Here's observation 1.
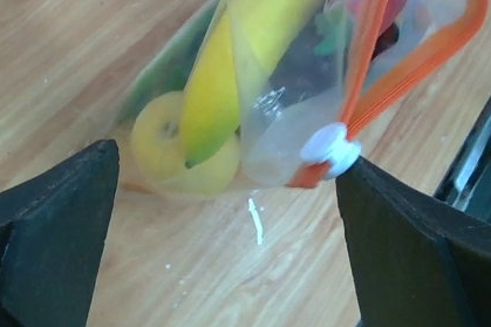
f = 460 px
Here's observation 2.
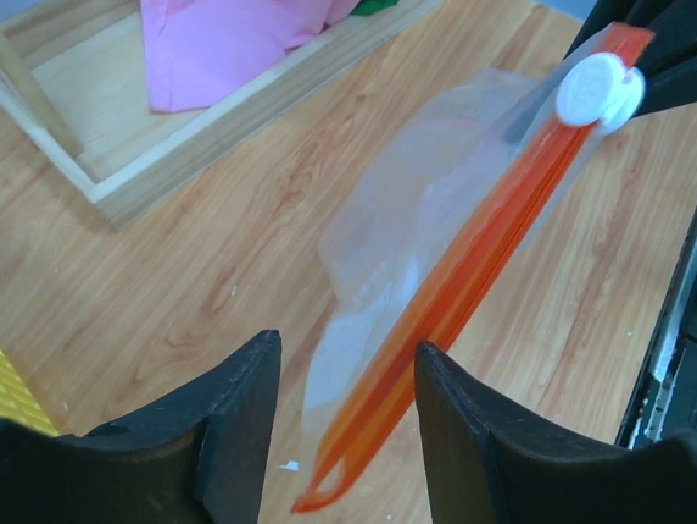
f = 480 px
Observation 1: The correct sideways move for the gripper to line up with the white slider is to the right.
